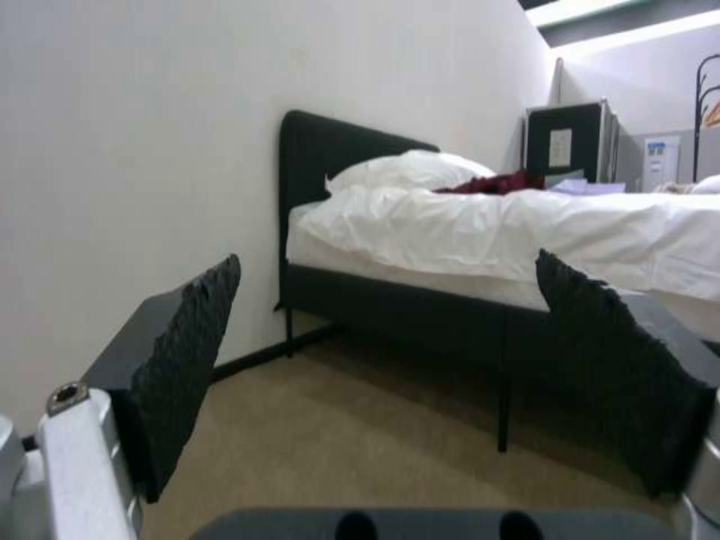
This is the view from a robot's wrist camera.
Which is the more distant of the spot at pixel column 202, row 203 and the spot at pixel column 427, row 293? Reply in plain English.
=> Looks like the spot at pixel column 202, row 203.
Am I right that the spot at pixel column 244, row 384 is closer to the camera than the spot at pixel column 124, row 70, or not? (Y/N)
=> N
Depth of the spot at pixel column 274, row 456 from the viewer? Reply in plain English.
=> 1.054 m.
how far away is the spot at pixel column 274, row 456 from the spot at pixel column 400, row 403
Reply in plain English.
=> About 0.472 m.
